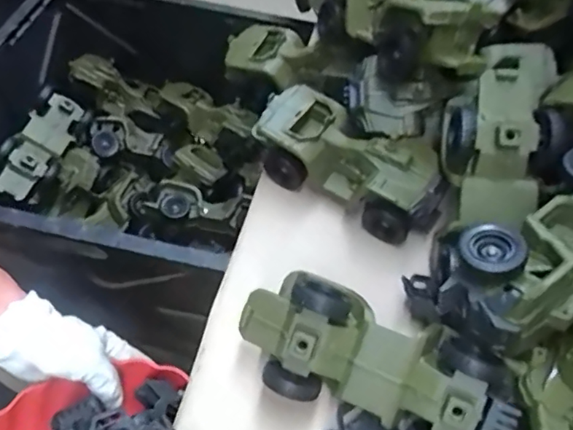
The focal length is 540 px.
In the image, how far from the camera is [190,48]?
845 mm

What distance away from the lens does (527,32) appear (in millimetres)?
495

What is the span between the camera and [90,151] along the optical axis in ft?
2.750

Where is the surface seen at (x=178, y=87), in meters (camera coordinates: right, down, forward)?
(-0.177, -0.208, 0.886)

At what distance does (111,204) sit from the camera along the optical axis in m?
0.821

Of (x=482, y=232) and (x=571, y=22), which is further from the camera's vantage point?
(x=571, y=22)

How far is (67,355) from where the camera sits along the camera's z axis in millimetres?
441

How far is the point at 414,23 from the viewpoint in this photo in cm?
44.7

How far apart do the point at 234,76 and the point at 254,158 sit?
0.802ft

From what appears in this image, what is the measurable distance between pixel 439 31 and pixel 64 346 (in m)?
0.396

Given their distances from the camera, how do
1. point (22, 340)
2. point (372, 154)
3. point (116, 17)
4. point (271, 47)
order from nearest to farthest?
point (22, 340), point (372, 154), point (271, 47), point (116, 17)

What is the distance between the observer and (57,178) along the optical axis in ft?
2.660

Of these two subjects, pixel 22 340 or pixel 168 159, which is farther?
pixel 168 159

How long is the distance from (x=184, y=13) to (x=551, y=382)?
2.240ft

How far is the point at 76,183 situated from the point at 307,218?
43.5 centimetres

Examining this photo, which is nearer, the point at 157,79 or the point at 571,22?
the point at 571,22

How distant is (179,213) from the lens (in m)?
0.771

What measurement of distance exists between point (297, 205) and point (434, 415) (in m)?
0.251

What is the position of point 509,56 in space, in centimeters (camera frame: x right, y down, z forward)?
(20.3, -14.4, 49.9)

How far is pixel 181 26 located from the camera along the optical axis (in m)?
0.820

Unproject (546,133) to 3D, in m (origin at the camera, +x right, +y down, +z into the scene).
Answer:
(0.207, -0.065, 0.436)

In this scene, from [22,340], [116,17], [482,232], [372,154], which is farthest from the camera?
[116,17]

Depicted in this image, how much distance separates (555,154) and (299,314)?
0.244 meters
